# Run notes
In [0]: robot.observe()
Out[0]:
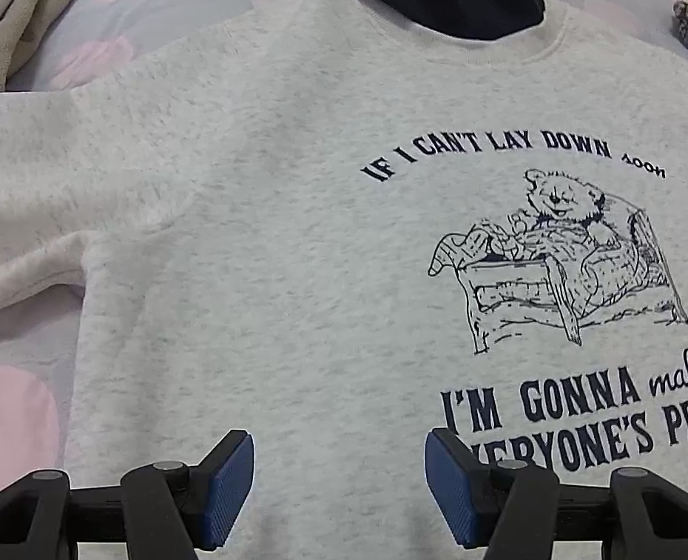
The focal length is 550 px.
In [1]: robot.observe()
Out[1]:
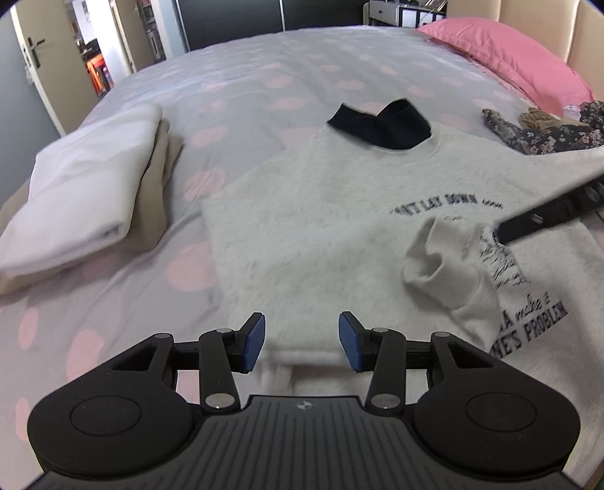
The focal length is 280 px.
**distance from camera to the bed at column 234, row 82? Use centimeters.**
64.6cm

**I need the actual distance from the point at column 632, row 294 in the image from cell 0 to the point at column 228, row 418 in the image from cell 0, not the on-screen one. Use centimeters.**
22.1cm

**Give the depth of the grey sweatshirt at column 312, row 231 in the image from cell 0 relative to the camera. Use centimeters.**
29.1cm

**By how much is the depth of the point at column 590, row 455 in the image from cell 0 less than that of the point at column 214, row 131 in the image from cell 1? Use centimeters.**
25.8cm

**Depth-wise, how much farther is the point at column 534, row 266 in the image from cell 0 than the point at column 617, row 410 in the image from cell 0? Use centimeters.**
4.6cm

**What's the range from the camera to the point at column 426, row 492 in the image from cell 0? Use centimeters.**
21.3cm

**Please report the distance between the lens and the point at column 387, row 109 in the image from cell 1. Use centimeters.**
40.4cm

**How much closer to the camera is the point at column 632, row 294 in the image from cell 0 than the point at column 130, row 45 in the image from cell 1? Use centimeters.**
194.1cm

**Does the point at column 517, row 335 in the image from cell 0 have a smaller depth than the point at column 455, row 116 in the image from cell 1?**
yes

